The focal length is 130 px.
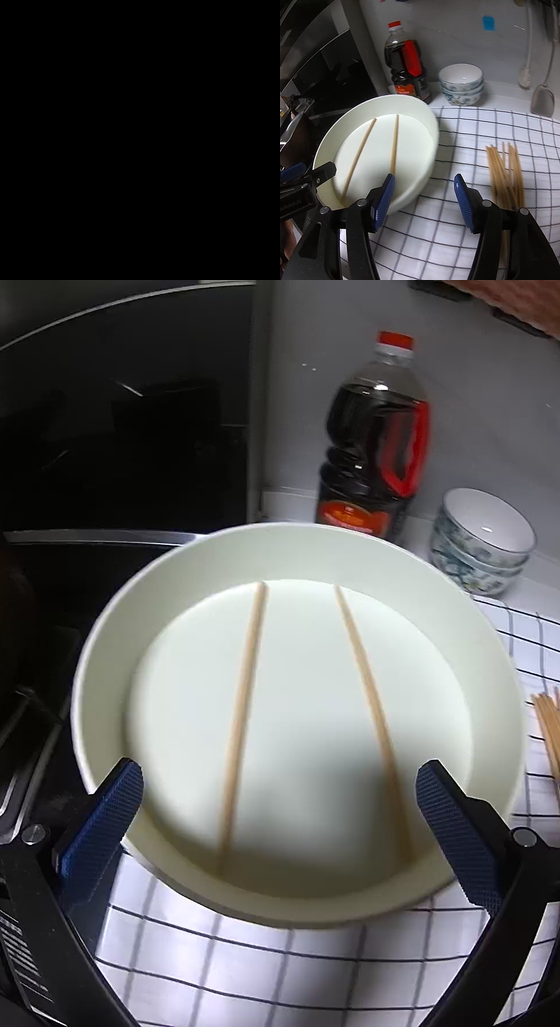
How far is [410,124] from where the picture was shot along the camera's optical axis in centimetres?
31.9

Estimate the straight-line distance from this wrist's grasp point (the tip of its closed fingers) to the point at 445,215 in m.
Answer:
0.118

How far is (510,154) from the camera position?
9.32 inches

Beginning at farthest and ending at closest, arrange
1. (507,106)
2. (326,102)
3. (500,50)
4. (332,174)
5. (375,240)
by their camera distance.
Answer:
(326,102)
(507,106)
(500,50)
(375,240)
(332,174)

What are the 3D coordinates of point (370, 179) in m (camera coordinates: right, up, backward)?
(-0.102, -0.078, -0.247)

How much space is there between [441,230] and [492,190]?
119mm

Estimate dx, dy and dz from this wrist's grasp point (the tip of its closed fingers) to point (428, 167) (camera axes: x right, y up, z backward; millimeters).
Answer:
(6, 6, -50)

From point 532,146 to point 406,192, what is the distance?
0.992ft

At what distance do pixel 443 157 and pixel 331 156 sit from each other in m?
0.288

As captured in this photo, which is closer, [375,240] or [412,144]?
[375,240]

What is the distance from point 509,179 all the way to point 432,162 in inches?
6.25

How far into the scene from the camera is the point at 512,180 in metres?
0.205

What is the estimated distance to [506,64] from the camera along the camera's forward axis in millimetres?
290

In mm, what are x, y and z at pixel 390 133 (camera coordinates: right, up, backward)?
(-71, 16, -314)

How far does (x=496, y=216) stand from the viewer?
0.058 meters

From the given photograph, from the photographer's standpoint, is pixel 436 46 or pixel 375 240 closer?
pixel 375 240

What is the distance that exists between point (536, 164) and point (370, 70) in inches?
20.46

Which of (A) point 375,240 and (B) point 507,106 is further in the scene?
(B) point 507,106

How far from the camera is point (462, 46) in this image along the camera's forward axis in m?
0.298

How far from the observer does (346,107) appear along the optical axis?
1.623 ft

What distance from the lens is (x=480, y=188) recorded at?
0.215m

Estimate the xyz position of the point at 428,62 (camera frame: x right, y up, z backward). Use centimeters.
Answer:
(2.6, 24.6, -37.1)

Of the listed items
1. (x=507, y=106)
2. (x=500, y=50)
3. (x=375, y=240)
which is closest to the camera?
(x=375, y=240)

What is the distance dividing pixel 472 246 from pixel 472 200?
0.528 feet

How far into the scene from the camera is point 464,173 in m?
0.241

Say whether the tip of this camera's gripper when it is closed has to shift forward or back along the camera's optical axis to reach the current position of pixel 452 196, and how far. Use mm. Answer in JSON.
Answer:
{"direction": "forward", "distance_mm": 91}

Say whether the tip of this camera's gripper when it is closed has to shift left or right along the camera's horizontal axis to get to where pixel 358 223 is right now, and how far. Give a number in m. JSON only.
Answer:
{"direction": "left", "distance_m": 0.039}
